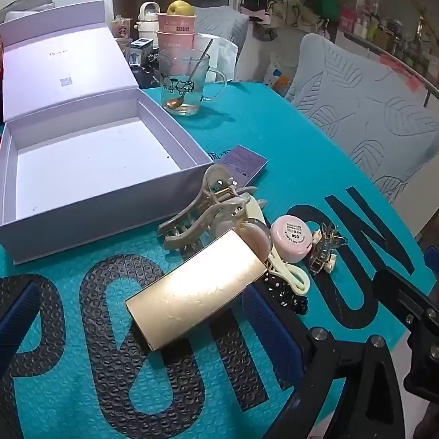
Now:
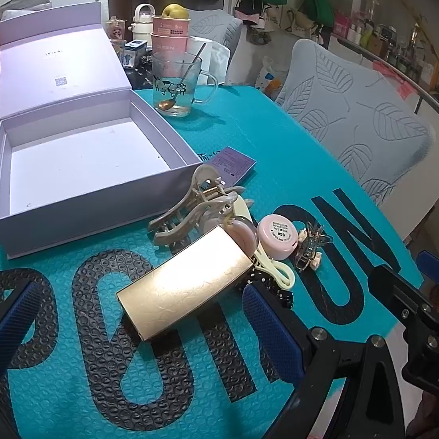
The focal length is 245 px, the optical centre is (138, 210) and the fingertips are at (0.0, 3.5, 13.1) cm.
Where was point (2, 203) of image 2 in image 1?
[7, 207]
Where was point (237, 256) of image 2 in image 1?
[250, 261]
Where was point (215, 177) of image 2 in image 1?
[227, 177]
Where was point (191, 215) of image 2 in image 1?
[202, 218]
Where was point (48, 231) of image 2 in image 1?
[55, 235]
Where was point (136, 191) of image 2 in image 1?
[145, 193]
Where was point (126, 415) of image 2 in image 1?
[134, 425]
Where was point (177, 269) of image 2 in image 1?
[189, 274]
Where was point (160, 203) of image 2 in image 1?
[170, 206]
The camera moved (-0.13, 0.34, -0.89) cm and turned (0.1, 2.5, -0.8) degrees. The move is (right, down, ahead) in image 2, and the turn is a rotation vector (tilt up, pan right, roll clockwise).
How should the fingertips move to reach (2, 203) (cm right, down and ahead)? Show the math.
Match in image 1: (7, 207)
Lens distortion: too large to triangulate
Depth by eye ≈ 24.8 cm
Right of the camera ≈ -15.5 cm
Down from the camera ≈ -0.8 cm
From the fingertips = (right, down, depth) - fingertips = (-15.5, -0.8, 24.8) - (0.0, 3.5, 13.1) = (-15.5, -4.3, 11.7) cm
Between the fingers? no
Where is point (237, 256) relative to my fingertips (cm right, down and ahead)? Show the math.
Match in image 1: (250, 261)
Lens distortion: too large to triangulate
Depth by eye ≈ 17.3 cm
Right of the camera ≈ 7.5 cm
Down from the camera ≈ 3.5 cm
From the fingertips = (right, down, depth) - fingertips = (7.5, 3.5, 17.3) - (0.0, 3.5, 13.1) = (7.5, 0.0, 4.2) cm
Between the fingers? no
